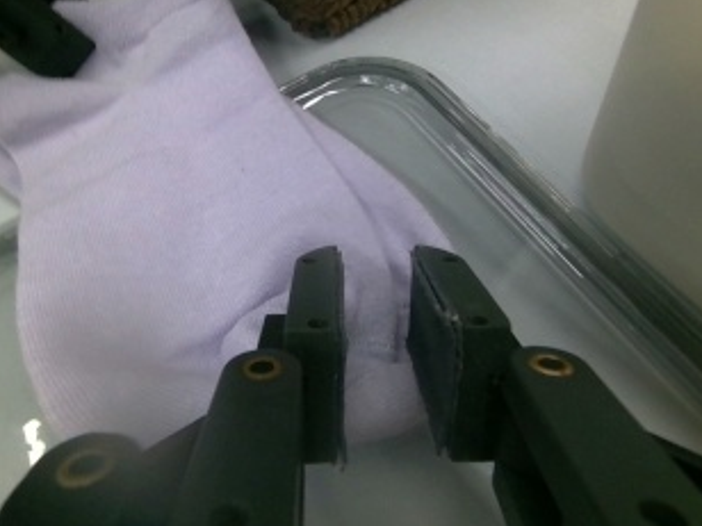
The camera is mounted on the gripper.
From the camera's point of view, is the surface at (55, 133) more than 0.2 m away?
nope

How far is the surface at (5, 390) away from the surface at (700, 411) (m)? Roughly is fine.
0.16 m

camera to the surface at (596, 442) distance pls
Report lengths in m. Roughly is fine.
0.06 m

